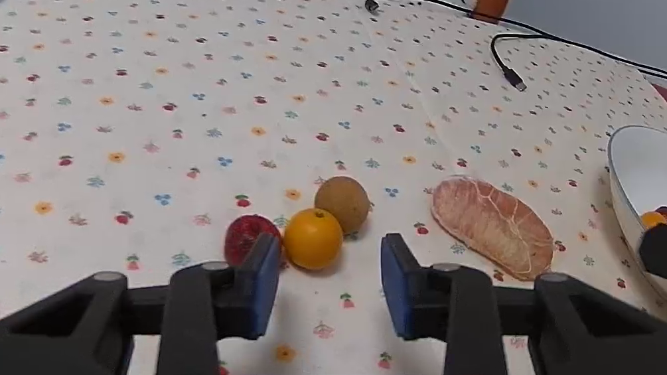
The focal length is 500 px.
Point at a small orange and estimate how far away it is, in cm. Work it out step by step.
Location: (313, 231)
Edge pixels: (301, 267), (324, 210)
Size in pixels = √((324 - 301)² + (267 - 210)²) = 61 px
Physical size ≈ 2.5 cm
Depth = focal length × physical size / size in pixels = 500 × 2.5 / 61 = 20.5 cm
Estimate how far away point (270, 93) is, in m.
0.306
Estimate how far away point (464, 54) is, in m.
0.444
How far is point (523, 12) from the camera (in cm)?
161.7
